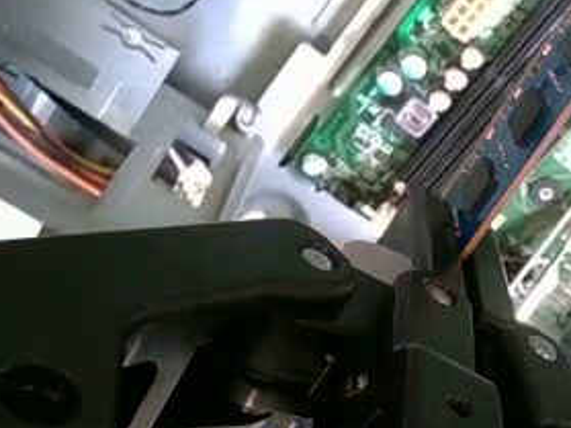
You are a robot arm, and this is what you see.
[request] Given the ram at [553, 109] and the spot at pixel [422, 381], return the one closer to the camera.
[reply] the spot at pixel [422, 381]
